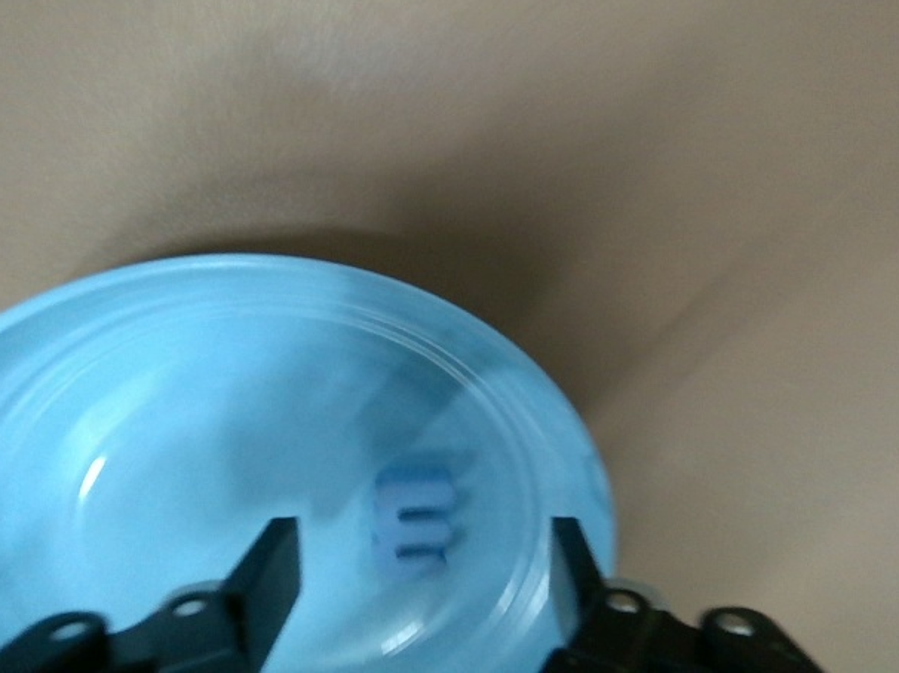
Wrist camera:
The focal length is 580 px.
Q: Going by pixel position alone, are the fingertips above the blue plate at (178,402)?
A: No.
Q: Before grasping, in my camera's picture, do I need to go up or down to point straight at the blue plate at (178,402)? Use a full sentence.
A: In my own camera frame, to point at the blue plate at (178,402) I have to go up.
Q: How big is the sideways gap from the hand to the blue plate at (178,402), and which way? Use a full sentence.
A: The horizontal offset in the image from the tool tip to the blue plate at (178,402) is 0.067 m to the left.
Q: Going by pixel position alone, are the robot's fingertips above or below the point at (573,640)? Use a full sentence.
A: In the image, the robot's fingertips are above the point at (573,640).
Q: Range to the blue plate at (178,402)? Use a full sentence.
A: From the look of it, the blue plate at (178,402) is 0.156 m from the camera.
